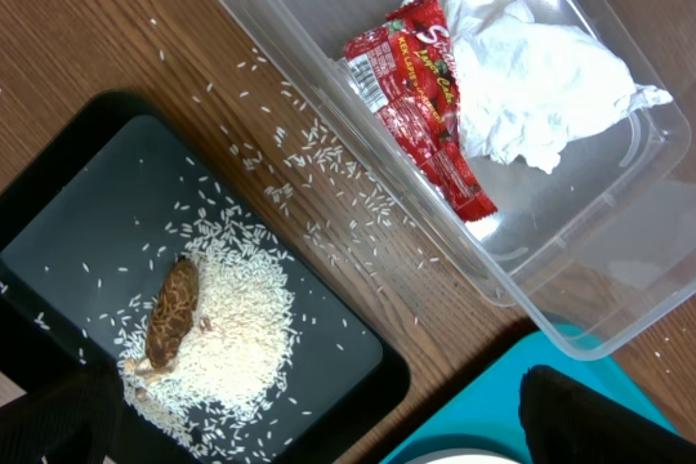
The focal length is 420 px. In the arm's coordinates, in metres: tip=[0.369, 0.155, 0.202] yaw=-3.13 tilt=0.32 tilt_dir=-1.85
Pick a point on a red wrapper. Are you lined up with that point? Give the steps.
Red wrapper: at (401, 58)
Where the gripper would land: (296, 238)
Gap right in the picture ≈ 0.060 m
Gap up in the picture ≈ 0.113 m
Picture right, in the arm's axes = (cos(yaw), sin(yaw)) = (cos(-3.13), sin(-3.13)) = (-1.000, -0.012)
Picture up, in the arm's axes = (-sin(yaw), cos(yaw)) = (0.012, -1.000)
Move = gap right × picture right + gap up × picture up = 0.060 × (-1.000, -0.012) + 0.113 × (0.012, -1.000) = (-0.059, -0.114) m
Target = tip + move = (0.369, 0.155) + (-0.059, -0.114) = (0.310, 0.041) m
Length of the move = √((-0.059)² + (-0.114)²) = 0.128 m
Lined up (within 0.02 m)? 0.128 ≥ 0.02, so no
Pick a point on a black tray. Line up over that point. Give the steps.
Black tray: at (352, 382)
Where the gripper would land: (296, 238)
Gap right in the picture ≈ 0.043 m
Gap up in the picture ≈ -0.112 m
Picture right, in the arm's axes = (cos(yaw), sin(yaw)) = (cos(-3.13), sin(-3.13)) = (-1.000, -0.012)
Picture up, in the arm's axes = (-sin(yaw), cos(yaw)) = (0.012, -1.000)
Move = gap right × picture right + gap up × picture up = 0.043 × (-1.000, -0.012) + (-0.112) × (0.012, -1.000) = (-0.044, 0.111) m
Target = tip + move = (0.369, 0.155) + (-0.044, 0.111) = (0.325, 0.266) m
Length of the move = √((-0.044)² + 0.111²) = 0.119 m
Lined up before the move (within 0.02 m)? 0.119 ≥ 0.02, so no
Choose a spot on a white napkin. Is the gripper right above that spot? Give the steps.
White napkin: at (549, 89)
Where the gripper would land: (296, 238)
Gap right in the picture ≈ 0.142 m
Gap up in the picture ≈ 0.094 m
Picture right, in the arm's axes = (cos(yaw), sin(yaw)) = (cos(-3.13), sin(-3.13)) = (-1.000, -0.012)
Picture up, in the arm's axes = (-sin(yaw), cos(yaw)) = (0.012, -1.000)
Move = gap right × picture right + gap up × picture up = 0.142 × (-1.000, -0.012) + 0.094 × (0.012, -1.000) = (-0.141, -0.096) m
Target = tip + move = (0.369, 0.155) + (-0.141, -0.096) = (0.228, 0.059) m
Length of the move = √((-0.141)² + (-0.096)²) = 0.171 m
Lined up (within 0.02 m)? 0.171 ≥ 0.02, so no
